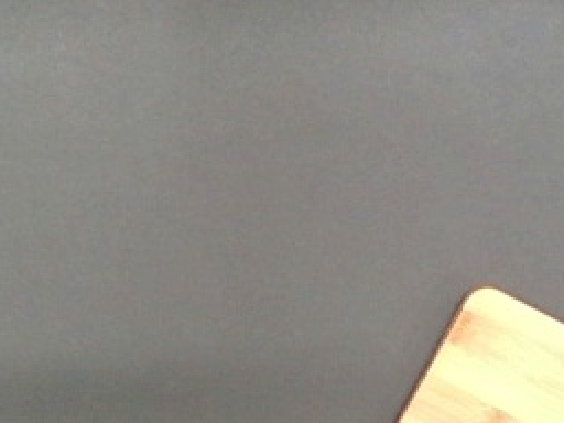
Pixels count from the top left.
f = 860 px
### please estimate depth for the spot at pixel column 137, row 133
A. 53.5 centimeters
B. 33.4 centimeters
A

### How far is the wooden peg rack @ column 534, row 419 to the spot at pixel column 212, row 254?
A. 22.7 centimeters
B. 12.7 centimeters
A

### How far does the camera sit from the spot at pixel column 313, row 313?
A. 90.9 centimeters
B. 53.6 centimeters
B

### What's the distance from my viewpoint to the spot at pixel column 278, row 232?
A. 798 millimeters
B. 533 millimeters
B

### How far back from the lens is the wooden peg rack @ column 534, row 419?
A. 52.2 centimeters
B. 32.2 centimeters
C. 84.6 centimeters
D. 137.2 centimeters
A

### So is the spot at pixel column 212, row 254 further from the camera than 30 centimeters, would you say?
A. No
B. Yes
B

